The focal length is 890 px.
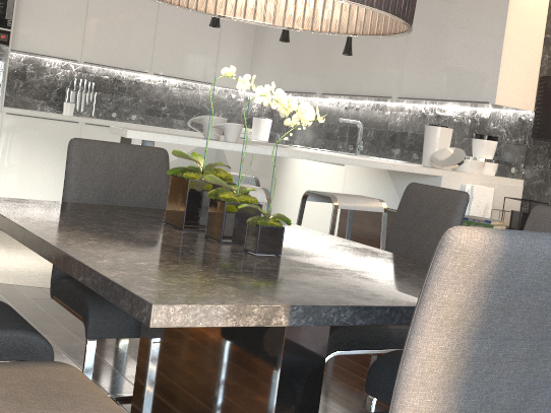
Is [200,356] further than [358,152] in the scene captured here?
No

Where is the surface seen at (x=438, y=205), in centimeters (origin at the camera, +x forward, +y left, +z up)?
(319, -58, 0)

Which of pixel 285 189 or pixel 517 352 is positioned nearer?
pixel 517 352

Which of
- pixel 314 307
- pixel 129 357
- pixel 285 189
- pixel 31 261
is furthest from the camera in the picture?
pixel 285 189

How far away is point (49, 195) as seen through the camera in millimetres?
7929

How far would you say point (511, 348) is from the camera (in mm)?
1555

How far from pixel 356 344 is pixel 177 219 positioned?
0.71m

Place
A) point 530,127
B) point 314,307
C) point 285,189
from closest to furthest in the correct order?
point 314,307 < point 530,127 < point 285,189

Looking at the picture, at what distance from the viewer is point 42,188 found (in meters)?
7.89

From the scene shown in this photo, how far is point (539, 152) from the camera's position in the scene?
5.74m

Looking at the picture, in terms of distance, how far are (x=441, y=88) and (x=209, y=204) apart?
391 centimetres

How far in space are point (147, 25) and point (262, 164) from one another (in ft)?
5.80

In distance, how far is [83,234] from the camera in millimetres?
2353

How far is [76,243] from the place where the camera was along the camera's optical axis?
220 centimetres

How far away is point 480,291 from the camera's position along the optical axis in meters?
1.48

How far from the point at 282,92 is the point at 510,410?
1.29 m

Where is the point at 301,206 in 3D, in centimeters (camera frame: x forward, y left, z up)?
(499, -15, 0)

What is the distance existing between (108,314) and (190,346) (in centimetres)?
50

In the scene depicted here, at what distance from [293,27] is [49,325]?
7.94 ft

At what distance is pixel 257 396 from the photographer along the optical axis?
86.8 inches

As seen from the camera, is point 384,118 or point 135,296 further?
point 384,118

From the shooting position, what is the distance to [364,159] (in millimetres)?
5291

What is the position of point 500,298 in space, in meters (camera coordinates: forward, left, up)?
(1.51, -0.38, -0.16)
